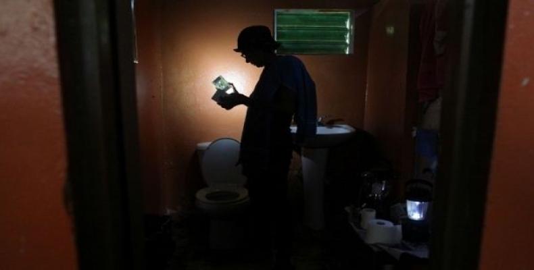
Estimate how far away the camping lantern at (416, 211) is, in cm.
152.7
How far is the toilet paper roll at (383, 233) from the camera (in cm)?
153.3
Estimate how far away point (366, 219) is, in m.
1.701
